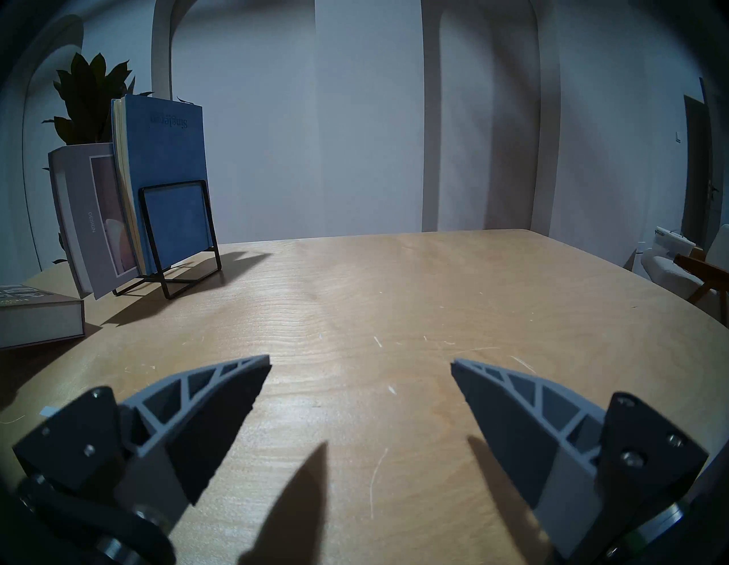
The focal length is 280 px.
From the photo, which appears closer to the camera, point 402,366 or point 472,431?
point 472,431

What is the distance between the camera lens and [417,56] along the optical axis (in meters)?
1.16

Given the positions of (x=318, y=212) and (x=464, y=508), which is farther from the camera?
(x=318, y=212)

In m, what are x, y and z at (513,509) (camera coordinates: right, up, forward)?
(0.070, -0.106, 0.109)

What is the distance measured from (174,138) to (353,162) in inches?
42.74

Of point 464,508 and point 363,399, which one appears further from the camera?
point 363,399

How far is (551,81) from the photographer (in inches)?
51.50

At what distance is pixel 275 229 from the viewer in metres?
1.55

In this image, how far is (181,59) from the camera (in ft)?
3.85

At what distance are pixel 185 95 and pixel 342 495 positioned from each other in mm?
1816

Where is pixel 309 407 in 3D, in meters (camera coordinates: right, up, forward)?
(-0.036, -0.082, 0.176)

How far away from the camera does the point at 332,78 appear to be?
1166mm

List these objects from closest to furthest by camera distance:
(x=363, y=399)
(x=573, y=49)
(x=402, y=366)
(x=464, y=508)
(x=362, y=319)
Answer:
1. (x=464, y=508)
2. (x=363, y=399)
3. (x=402, y=366)
4. (x=362, y=319)
5. (x=573, y=49)

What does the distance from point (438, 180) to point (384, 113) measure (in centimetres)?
50.7

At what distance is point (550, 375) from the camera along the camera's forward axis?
19.2cm

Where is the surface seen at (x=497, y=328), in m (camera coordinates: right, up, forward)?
(0.124, -0.043, 0.254)

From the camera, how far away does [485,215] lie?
5.487ft

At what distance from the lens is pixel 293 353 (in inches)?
9.04

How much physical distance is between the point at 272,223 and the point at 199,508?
1.56m

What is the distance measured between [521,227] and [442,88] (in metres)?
0.97

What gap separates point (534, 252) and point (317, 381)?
1.464ft

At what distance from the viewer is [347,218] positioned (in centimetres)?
140.8

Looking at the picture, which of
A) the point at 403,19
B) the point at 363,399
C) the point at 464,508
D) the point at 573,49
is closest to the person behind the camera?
the point at 464,508
